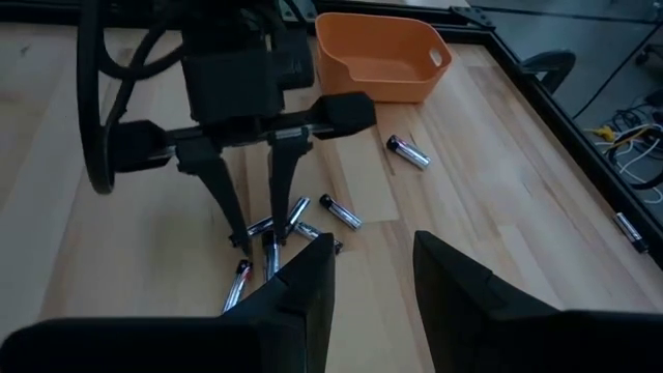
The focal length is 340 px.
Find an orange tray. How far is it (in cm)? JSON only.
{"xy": [381, 51], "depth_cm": 45.7}
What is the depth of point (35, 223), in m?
0.255
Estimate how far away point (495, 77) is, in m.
0.497
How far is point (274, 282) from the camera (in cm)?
7.1
